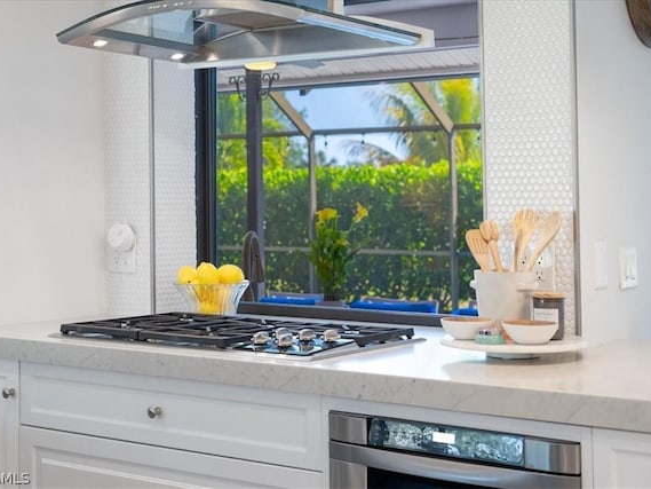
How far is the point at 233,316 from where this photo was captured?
278 centimetres

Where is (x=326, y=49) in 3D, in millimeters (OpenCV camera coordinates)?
(3, -532, 2547)

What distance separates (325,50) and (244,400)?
1.01m

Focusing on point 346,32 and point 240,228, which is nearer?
point 346,32

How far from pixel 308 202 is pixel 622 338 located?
4.29 metres

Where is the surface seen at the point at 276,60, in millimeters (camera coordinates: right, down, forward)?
(-139, -521, 2631)

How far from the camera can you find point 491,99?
2.41 m

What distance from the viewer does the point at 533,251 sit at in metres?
2.19

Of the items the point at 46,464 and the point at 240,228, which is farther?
the point at 240,228

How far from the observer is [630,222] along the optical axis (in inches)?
98.1

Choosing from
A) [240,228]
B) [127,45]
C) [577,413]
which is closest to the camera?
[577,413]

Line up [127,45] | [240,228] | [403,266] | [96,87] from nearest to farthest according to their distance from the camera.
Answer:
1. [127,45]
2. [96,87]
3. [240,228]
4. [403,266]

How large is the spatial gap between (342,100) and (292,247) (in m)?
2.14

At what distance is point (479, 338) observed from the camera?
1993mm

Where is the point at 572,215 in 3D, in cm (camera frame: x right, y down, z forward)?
(60, -7, 226)

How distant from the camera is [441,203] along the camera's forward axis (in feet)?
21.9

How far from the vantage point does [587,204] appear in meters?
2.28

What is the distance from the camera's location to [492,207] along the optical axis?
7.89ft

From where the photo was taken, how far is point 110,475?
2.30 meters

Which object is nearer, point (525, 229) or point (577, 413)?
point (577, 413)

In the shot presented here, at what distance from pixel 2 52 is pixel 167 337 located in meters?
1.14

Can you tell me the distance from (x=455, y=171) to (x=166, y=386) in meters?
4.79

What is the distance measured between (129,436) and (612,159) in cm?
141
